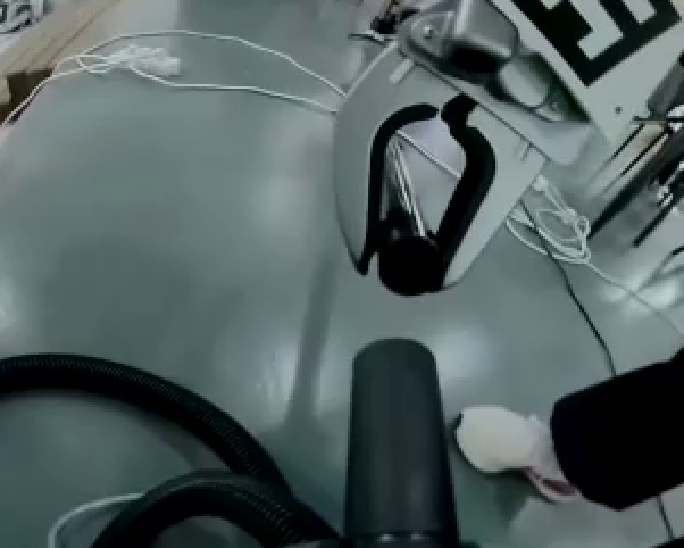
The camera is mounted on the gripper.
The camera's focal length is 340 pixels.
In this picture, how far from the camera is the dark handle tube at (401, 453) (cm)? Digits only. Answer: 8.6
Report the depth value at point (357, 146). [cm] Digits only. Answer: 16.8
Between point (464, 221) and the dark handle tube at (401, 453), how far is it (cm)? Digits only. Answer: 13.2
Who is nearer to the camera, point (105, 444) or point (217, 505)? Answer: point (217, 505)
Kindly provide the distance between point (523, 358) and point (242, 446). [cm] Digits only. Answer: 52.0
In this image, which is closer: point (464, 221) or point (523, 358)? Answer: point (464, 221)
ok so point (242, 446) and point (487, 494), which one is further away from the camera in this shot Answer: point (487, 494)
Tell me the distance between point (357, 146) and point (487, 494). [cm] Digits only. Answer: 49.4
